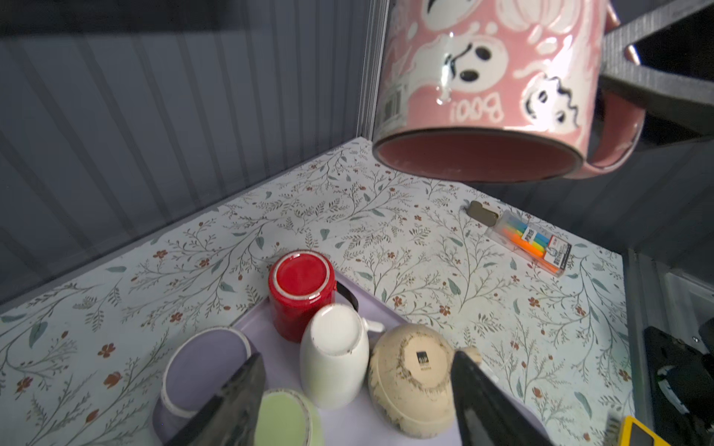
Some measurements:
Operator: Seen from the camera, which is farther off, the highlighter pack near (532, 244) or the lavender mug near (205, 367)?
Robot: The highlighter pack
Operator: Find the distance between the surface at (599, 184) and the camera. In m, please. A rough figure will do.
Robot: 0.53 m
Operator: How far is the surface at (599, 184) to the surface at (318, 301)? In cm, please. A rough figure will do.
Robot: 63 cm
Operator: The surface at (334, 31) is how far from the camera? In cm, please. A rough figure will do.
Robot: 58 cm
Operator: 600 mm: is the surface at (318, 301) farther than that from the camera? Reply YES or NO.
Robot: NO
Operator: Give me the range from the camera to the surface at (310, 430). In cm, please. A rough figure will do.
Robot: 19 cm
